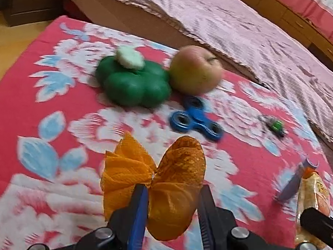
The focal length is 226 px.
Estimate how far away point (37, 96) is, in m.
0.203
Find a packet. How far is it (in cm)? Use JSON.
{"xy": [315, 195], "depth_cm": 17.2}
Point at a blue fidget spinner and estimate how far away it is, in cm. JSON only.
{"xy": [196, 125], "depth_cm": 26.9}
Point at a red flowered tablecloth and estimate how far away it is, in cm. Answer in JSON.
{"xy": [6, 154], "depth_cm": 15.0}
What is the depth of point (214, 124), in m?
0.284
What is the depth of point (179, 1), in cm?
92.5
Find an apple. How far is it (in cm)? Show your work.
Position in the image: (196, 70)
Endpoints: (172, 58), (216, 86)
Size in pixels = √((216 − 172)² + (86 − 58)²) = 52 px
Real size ≈ 6.8 cm
Depth = focal length × real size ÷ size in pixels = 226 × 6.8 ÷ 52 = 29.6 cm
